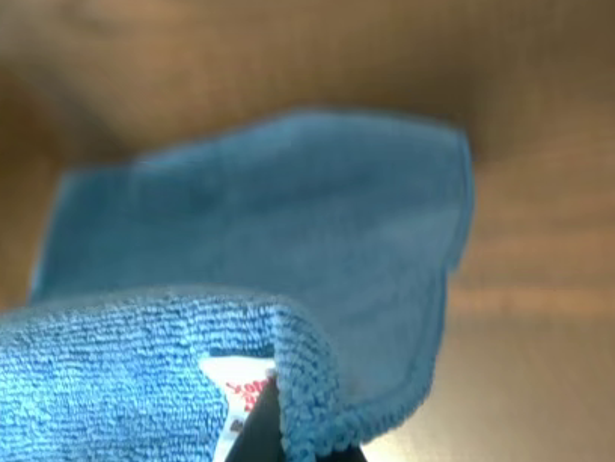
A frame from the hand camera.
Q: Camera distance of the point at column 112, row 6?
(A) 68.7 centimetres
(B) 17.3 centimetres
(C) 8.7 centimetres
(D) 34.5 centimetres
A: D
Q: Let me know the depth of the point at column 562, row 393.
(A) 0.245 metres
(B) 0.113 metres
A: A
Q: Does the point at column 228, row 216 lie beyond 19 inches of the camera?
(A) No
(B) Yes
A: A
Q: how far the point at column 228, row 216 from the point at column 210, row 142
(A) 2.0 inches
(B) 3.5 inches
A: A
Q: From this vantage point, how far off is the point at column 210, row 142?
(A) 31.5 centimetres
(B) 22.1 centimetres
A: A
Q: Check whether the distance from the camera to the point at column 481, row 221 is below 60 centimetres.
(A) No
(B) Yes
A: B
